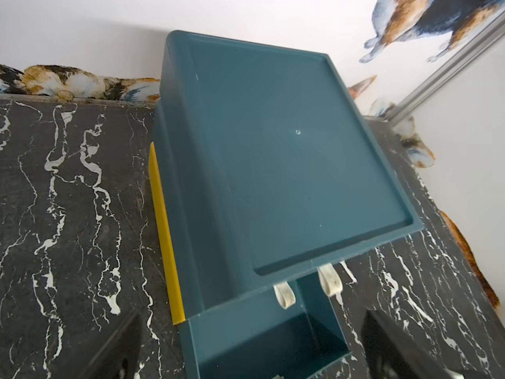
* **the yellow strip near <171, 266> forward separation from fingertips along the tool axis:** 0.151 metres
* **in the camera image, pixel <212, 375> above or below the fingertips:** below
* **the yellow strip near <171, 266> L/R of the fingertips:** left
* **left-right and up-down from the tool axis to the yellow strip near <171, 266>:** left: 0.089 metres, then down: 0.124 metres
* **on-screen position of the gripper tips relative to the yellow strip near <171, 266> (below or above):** below
